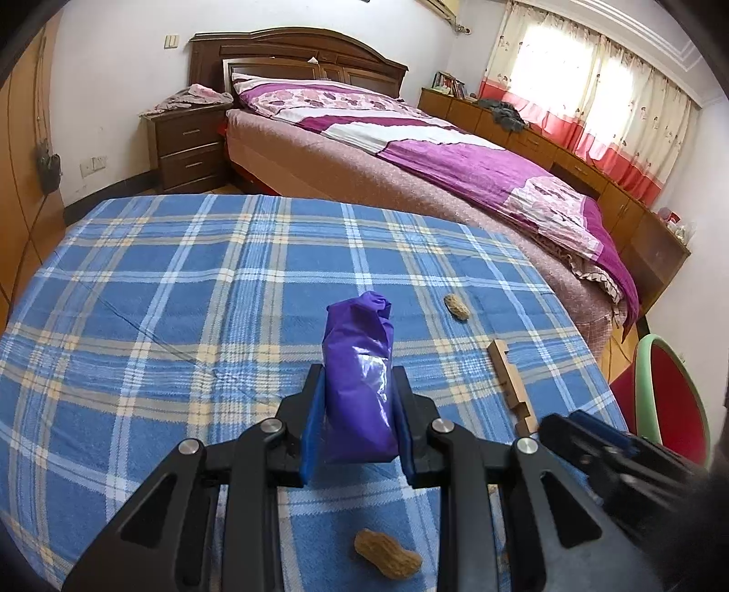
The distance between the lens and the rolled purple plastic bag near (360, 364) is 112 millimeters.
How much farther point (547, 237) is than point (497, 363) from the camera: 396 millimeters.
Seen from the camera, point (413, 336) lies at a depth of 186 millimeters.
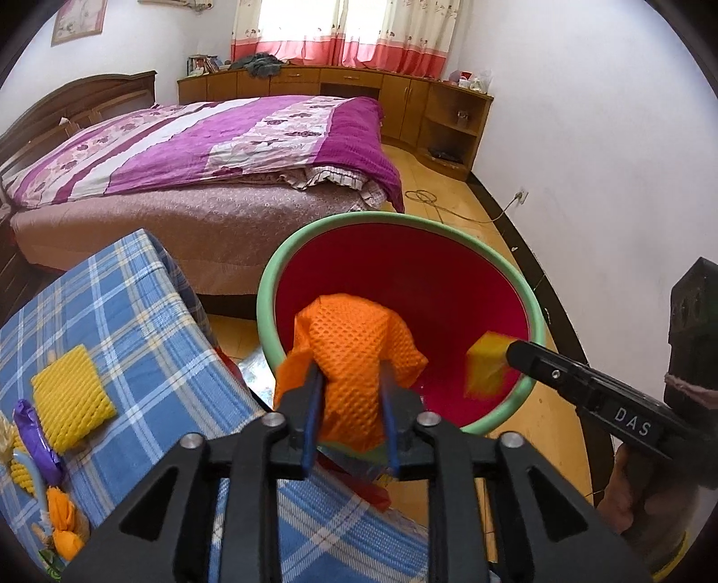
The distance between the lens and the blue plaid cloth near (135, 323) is 196 millimeters.
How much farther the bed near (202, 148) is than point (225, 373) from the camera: 400 millimeters.
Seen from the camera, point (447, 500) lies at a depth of 47 millimeters.
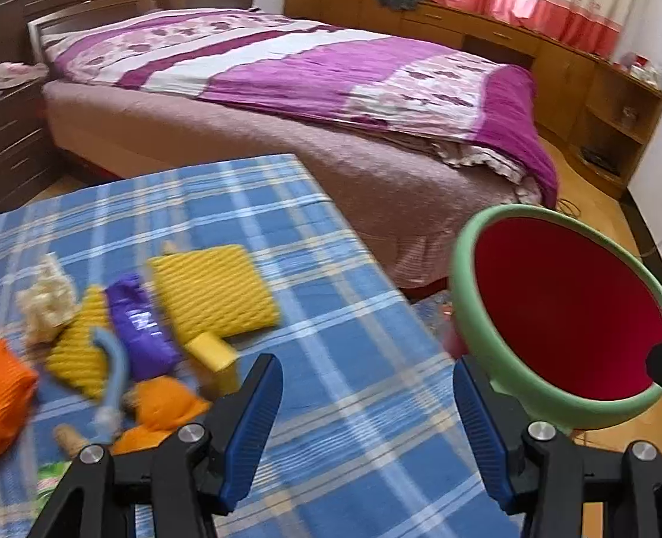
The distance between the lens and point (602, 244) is 329 millimeters.
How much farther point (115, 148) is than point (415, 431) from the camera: 818 millimeters.
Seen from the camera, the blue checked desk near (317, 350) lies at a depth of 245 millimeters.
